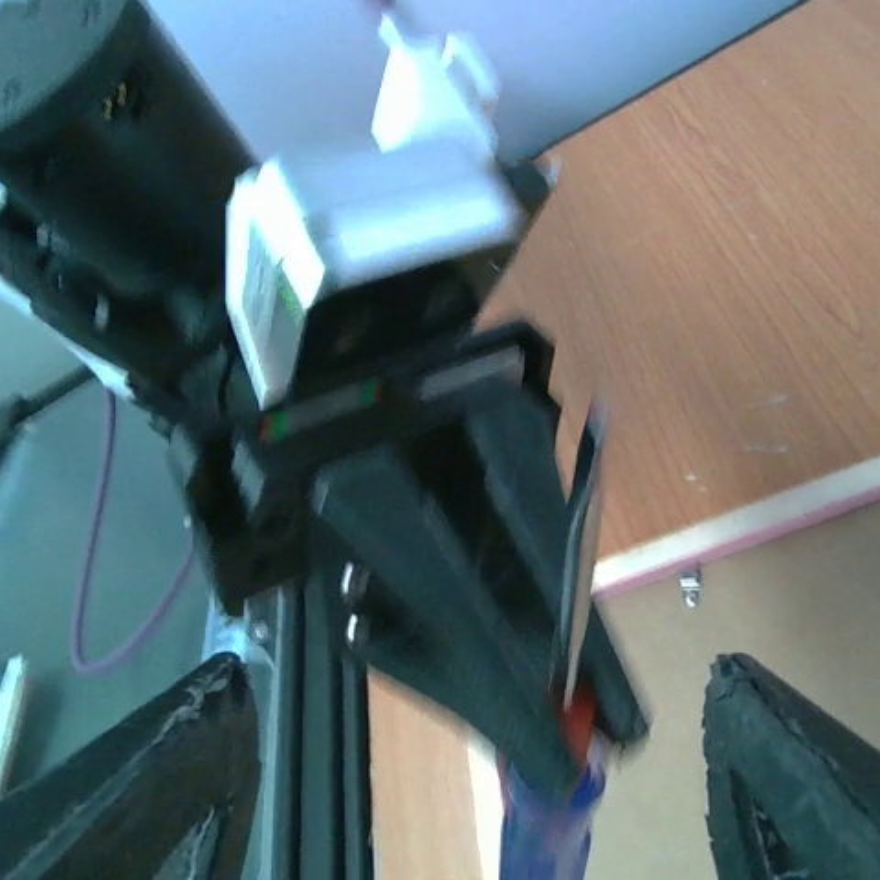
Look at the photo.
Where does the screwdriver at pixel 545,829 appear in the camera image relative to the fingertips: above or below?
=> below
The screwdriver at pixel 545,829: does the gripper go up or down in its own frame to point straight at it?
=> down
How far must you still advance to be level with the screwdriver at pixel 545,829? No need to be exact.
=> around 2 centimetres
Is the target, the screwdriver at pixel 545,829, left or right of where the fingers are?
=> right
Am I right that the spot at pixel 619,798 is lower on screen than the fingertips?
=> yes
